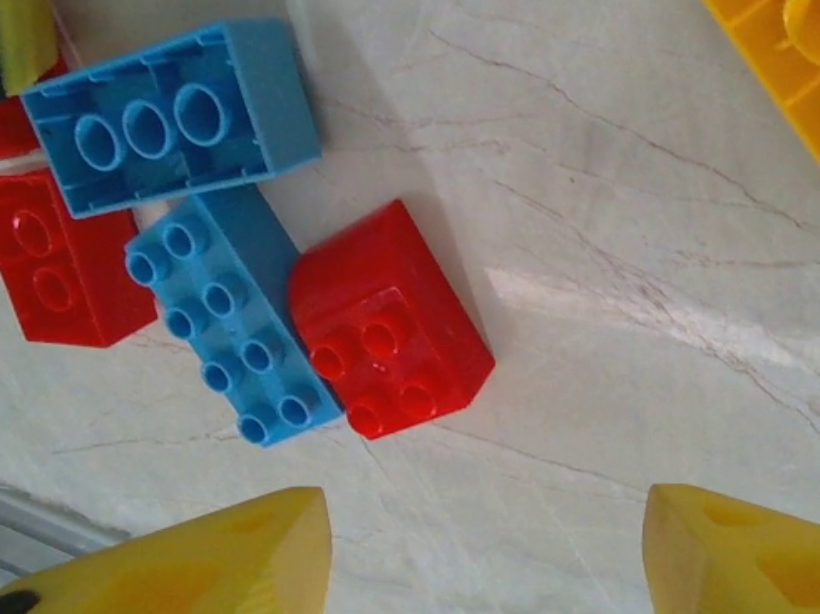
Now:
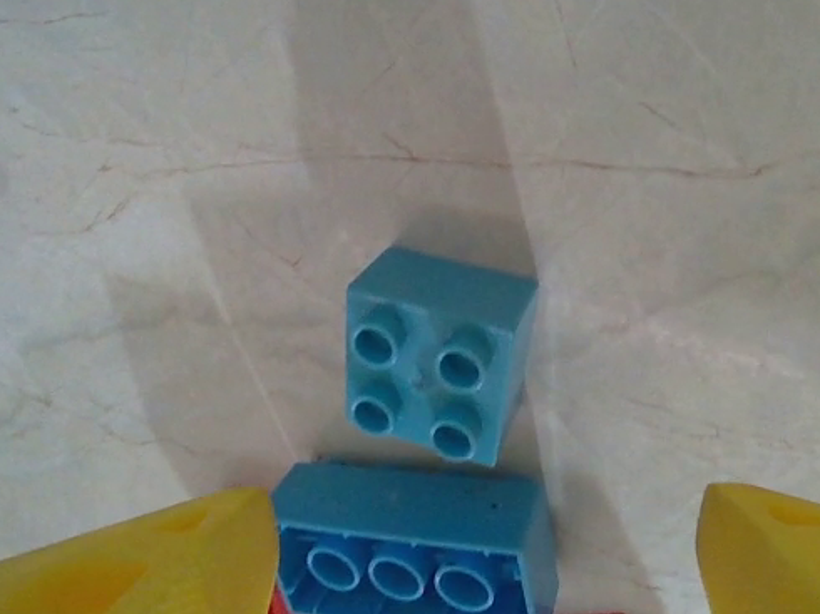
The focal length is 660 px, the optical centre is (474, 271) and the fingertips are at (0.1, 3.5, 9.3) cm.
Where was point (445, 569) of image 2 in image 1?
[178, 92]
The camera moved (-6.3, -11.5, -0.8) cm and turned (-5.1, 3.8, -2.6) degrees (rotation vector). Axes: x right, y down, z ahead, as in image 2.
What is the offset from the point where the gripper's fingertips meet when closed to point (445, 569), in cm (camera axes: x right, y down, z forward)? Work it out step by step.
Match in image 1: (178, 92)
Lens distortion: small
With the camera's turn undone = (178, 92) rotated by (5.1, -3.8, 2.6) degrees = (124, 5)
Disparity in y = 5 - 569 = -564 px
Pixels from centre = 5 - 271 = -266 px
Depth = (focal length · move down - pixels from centre · move ahead) / disparity = (660 · (-11.5) - (-266) · (-0.8)) / (-564) = (-7590 - 212.8) / (-564) = -7802.8 / (-564) = 13.8 cm
Right of the camera = (x - centre x) · depth / focal length = (445 - 474) · 13.8 / 660 = -0.6 cm
Down from the camera = (y - centre y) · depth / focal length = (569 - 271) · 13.8 / 660 = 6.2 cm
Offset = (right, down, depth) - fingertips = (-0.6, 6.2, 13.8) - (0.1, 3.5, 9.3) = (-0.7, 2.7, 4.5) cm
Is that point where the fingertips would close? no
